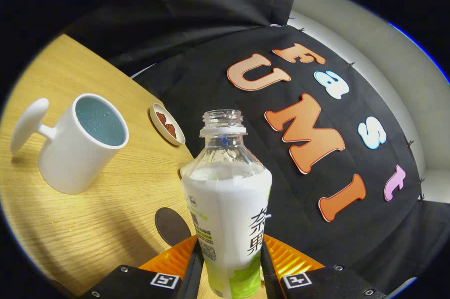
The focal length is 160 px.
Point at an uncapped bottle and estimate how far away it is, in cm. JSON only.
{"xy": [226, 206], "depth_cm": 8.5}
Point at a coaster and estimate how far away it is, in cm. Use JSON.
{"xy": [171, 226], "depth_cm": 28.1}
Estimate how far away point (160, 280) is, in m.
0.06
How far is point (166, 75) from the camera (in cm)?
79.7
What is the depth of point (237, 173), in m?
0.09
